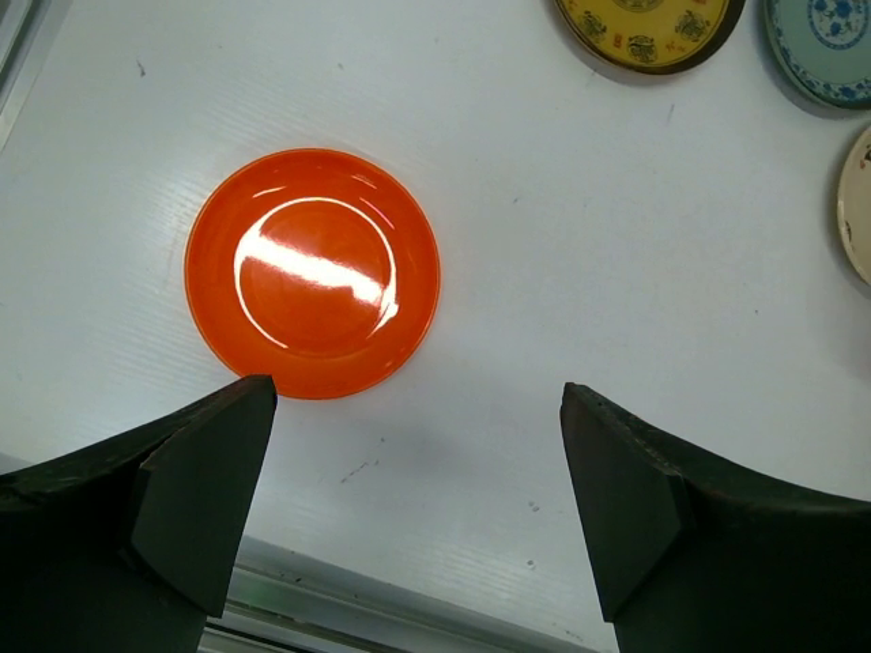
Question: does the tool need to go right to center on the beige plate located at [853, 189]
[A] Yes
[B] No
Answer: A

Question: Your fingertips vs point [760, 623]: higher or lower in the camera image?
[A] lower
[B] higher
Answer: B

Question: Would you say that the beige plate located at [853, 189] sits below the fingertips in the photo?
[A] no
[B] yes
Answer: A

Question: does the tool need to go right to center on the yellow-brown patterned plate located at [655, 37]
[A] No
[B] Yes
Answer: B

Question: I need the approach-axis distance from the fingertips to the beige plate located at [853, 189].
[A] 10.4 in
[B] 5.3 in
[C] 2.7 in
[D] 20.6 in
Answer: A

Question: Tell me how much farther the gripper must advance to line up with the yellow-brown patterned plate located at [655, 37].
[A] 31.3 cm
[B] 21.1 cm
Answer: A

